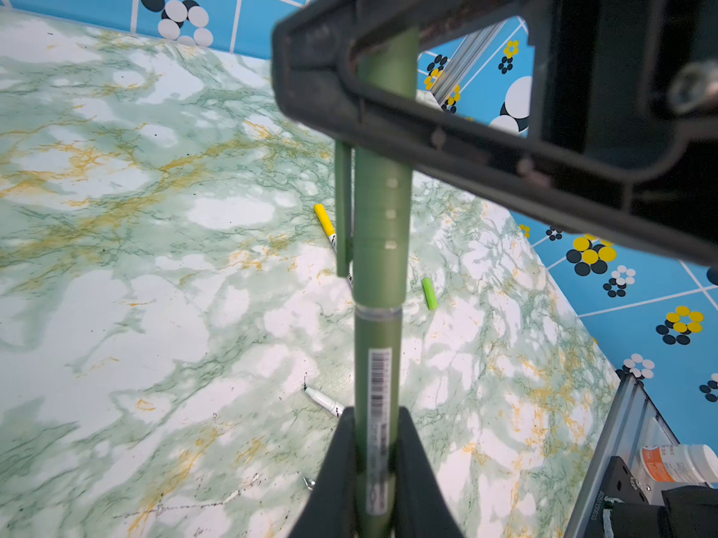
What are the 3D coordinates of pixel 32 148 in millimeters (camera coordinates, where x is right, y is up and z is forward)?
(-270, 94, 258)

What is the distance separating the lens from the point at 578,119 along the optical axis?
5.9 centimetres

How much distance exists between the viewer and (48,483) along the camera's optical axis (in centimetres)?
19.4

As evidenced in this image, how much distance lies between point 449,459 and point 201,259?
0.31m

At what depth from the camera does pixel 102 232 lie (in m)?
0.26

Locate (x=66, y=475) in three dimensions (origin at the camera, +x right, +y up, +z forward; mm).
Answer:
(-174, -114, 198)

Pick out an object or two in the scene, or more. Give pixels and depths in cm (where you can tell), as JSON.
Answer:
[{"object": "yellow cap", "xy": [324, 219], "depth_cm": 36.1}, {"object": "dark green pen", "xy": [376, 372], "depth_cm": 7.0}, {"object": "dark green cap", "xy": [383, 223]}]

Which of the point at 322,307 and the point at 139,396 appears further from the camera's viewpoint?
the point at 322,307

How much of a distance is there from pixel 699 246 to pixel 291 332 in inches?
11.18

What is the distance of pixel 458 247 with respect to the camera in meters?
0.48

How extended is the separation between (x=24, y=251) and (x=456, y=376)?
0.41 m

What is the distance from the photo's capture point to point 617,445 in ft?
1.49

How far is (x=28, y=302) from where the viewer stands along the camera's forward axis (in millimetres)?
220

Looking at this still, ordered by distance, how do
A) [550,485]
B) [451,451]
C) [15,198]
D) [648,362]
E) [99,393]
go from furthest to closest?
[648,362] → [550,485] → [451,451] → [15,198] → [99,393]

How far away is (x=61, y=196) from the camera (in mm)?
254

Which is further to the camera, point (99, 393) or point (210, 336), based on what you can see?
point (210, 336)

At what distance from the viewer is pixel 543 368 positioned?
0.45 meters

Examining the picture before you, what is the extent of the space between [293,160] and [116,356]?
0.876ft
